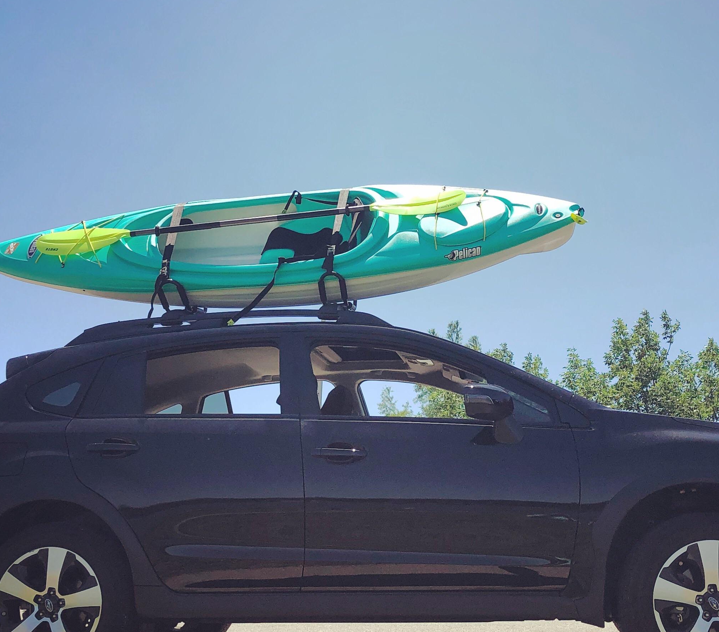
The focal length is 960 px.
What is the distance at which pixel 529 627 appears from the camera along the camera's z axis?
791cm

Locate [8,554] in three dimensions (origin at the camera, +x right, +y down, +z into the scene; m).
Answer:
(-1.74, 1.18, 4.91)

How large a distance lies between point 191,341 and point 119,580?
1288 mm

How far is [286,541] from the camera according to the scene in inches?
185

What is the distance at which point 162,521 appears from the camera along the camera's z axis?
4.81 m

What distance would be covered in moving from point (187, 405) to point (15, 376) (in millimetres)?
979

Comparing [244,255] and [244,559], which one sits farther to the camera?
[244,255]

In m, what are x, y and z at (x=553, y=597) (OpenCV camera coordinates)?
(0.93, 1.34, 4.53)

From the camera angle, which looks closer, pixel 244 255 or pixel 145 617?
pixel 145 617

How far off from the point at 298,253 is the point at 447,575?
2774 mm

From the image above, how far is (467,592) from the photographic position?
4.54 m

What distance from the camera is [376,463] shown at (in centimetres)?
472

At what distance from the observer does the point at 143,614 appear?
4.81 meters

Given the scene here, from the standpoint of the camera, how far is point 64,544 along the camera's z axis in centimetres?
486

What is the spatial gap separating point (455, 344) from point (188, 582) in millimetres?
1791

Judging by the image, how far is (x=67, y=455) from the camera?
502cm

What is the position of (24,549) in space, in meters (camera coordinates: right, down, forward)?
(-1.66, 1.16, 4.89)

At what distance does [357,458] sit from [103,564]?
135 cm

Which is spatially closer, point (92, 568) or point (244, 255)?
point (92, 568)

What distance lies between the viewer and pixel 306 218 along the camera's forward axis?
6761 mm

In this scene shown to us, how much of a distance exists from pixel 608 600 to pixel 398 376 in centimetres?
156
